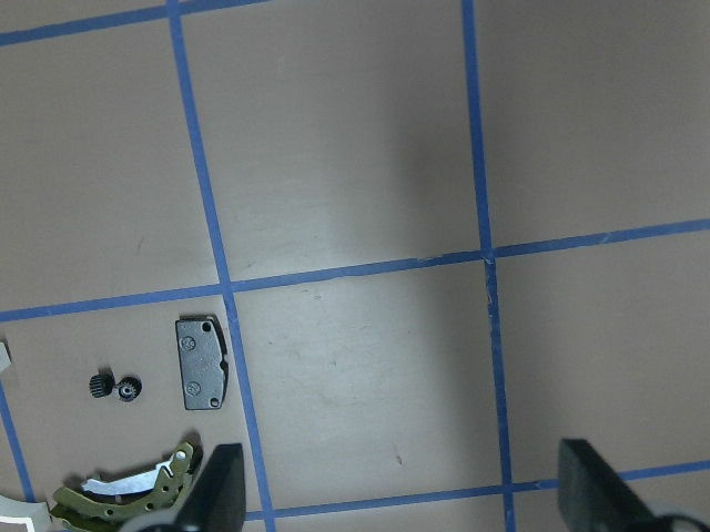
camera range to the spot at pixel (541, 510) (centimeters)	52
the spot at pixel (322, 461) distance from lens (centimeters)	51
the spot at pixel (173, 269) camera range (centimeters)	47
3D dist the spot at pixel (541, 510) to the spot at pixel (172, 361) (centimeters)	39
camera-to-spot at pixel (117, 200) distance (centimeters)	45
